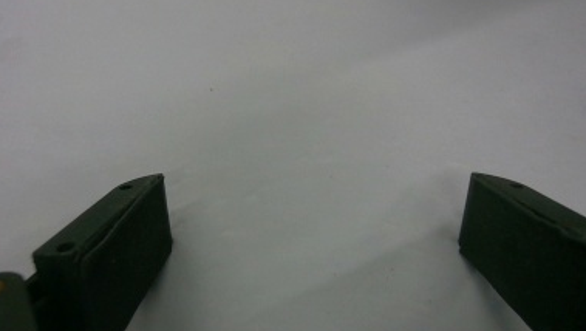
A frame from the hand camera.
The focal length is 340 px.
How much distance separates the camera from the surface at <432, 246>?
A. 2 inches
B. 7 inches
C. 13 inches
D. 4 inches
D
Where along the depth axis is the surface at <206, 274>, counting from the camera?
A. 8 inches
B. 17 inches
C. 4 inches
C
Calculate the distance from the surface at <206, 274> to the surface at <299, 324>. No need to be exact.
1 inch
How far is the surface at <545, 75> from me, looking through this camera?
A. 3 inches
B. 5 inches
B
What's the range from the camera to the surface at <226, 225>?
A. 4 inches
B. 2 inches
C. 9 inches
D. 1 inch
A
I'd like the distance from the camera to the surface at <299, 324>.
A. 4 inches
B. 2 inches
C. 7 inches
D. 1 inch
A
